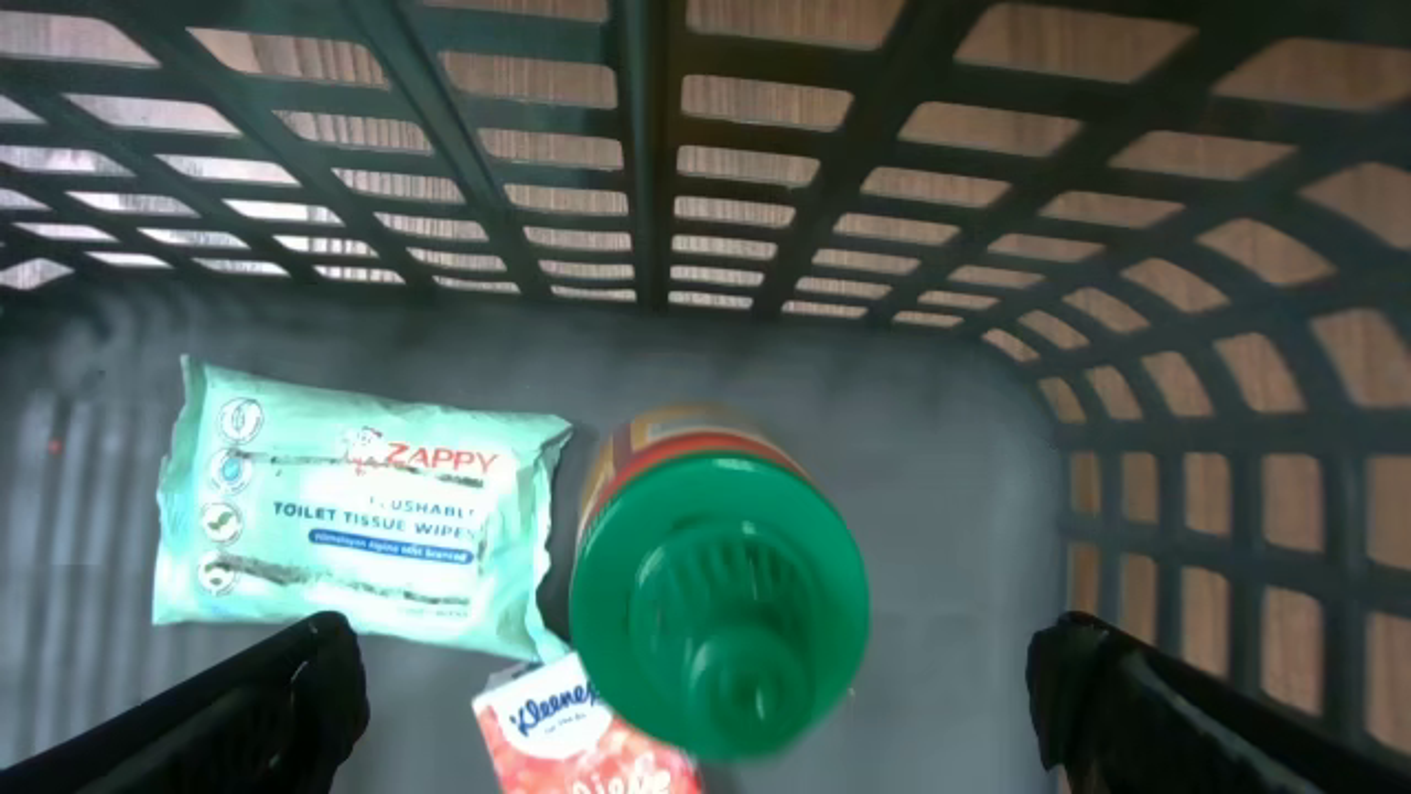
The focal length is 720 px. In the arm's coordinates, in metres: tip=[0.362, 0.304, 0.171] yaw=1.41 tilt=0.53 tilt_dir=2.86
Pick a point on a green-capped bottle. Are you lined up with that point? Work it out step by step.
Green-capped bottle: pixel (717, 601)
Spot straight below the gripper: (701, 651)
Gap right in the picture ≈ 0.001 m
Gap up in the picture ≈ 0.009 m
Picture right, in the arm's axes = (cos(yaw), sin(yaw)) = (cos(1.41), sin(1.41)) = (0.160, 0.987)
Picture up, in the arm's axes = (-sin(yaw), cos(yaw)) = (-0.987, 0.160)
Move = gap right × picture right + gap up × picture up = 0.001 × (0.160, 0.987) + 0.009 × (-0.987, 0.160) = (-0.009, 0.002) m
Goal = tip + move = (0.362, 0.304) + (-0.009, 0.002) = (0.353, 0.306) m
Distance to move = √((-0.009)² + 0.002²) = 0.009 m
Lined up (within 0.02 m)? 0.009 < 0.02, so yes
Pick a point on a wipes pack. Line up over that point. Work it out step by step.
Wipes pack: pixel (353, 519)
Spot straight below the gripper: (701, 651)
Gap right in the picture ≈ -0.096 m
Gap up in the picture ≈ 0.005 m
Picture right, in the arm's axes = (cos(yaw), sin(yaw)) = (cos(1.41), sin(1.41)) = (0.160, 0.987)
Picture up, in the arm's axes = (-sin(yaw), cos(yaw)) = (-0.987, 0.160)
Move = gap right × picture right + gap up × picture up = -0.096 × (0.160, 0.987) + 0.005 × (-0.987, 0.160) = (-0.020, -0.094) m
Goal = tip + move = (0.362, 0.304) + (-0.020, -0.094) = (0.342, 0.210) m
Distance to move = √((-0.020)² + (-0.094)²) = 0.096 m
Lined up before moving (within 0.02 m)? 0.096 ≥ 0.02, so no
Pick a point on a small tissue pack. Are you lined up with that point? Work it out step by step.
Small tissue pack: pixel (578, 746)
Spot straight below the gripper: (701, 651)
Gap right in the picture ≈ -0.029 m
Gap up in the picture ≈ -0.063 m
Picture right, in the arm's axes = (cos(yaw), sin(yaw)) = (cos(1.41), sin(1.41)) = (0.160, 0.987)
Picture up, in the arm's axes = (-sin(yaw), cos(yaw)) = (-0.987, 0.160)
Move = gap right × picture right + gap up × picture up = -0.029 × (0.160, 0.987) + (-0.063) × (-0.987, 0.160) = (0.058, -0.039) m
Goal = tip + move = (0.362, 0.304) + (0.058, -0.039) = (0.420, 0.265) m
Distance to move = √(0.058² + (-0.039)²) = 0.070 m
Lined up (within 0.02 m)? 0.070 ≥ 0.02, so no
